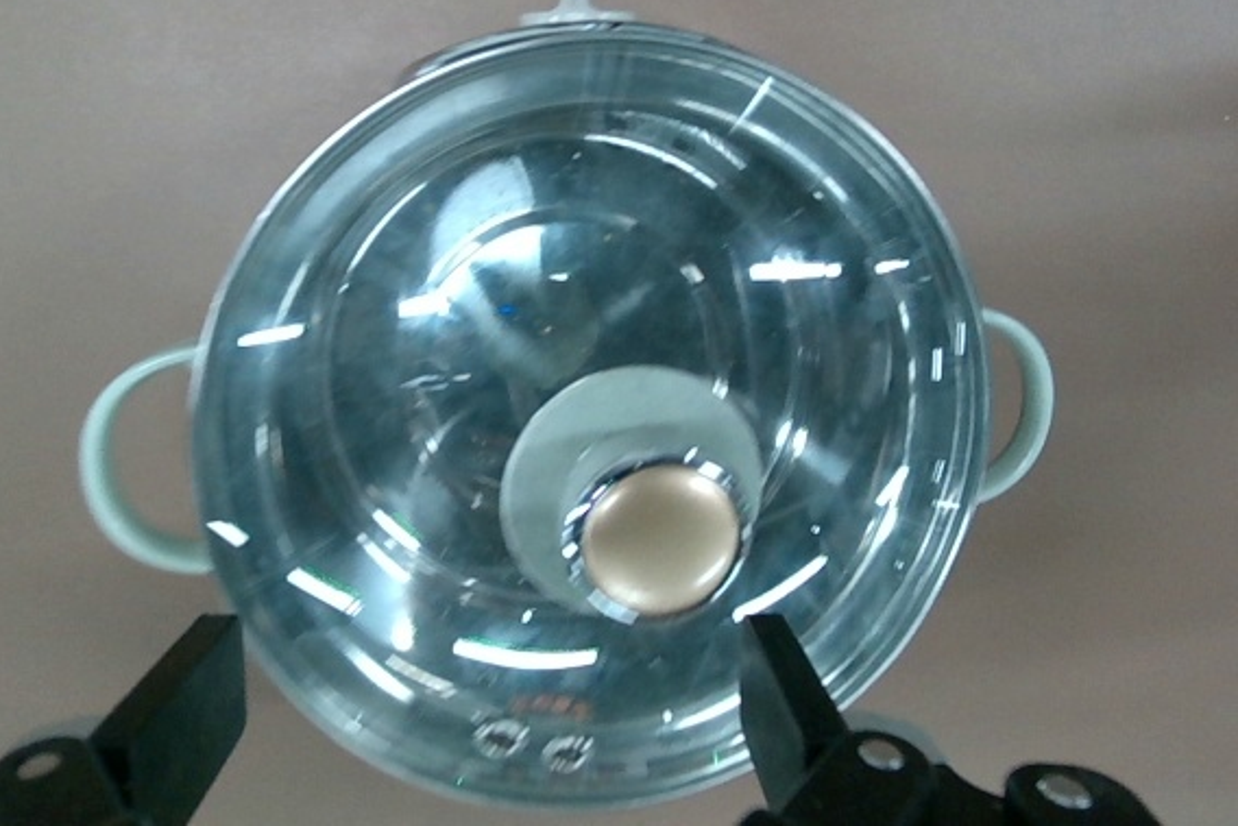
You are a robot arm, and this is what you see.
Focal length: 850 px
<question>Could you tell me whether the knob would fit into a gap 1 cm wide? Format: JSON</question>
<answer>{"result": false}</answer>
